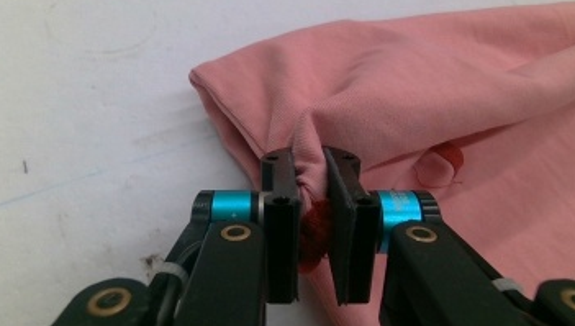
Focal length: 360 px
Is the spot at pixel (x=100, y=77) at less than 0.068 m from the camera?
nope
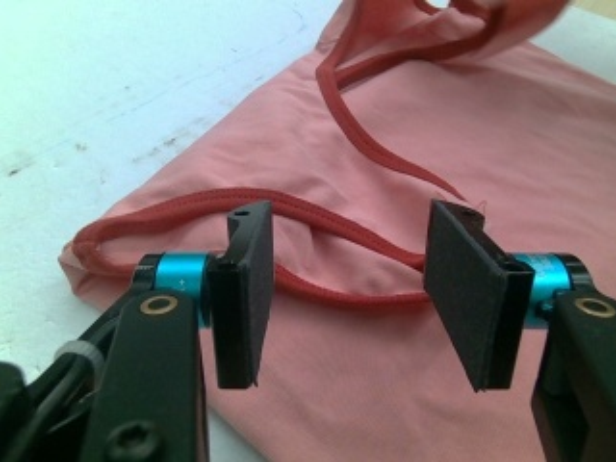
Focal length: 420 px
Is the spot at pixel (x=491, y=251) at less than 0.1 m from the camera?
yep
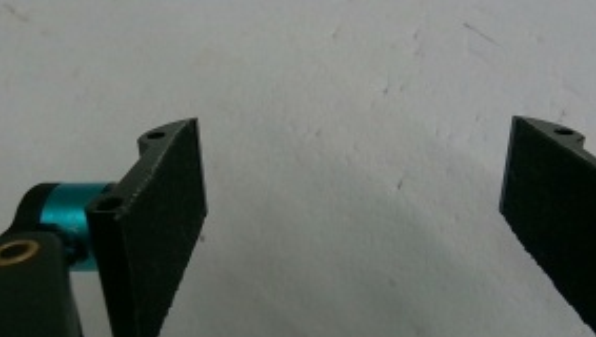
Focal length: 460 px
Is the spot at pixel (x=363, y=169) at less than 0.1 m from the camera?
nope
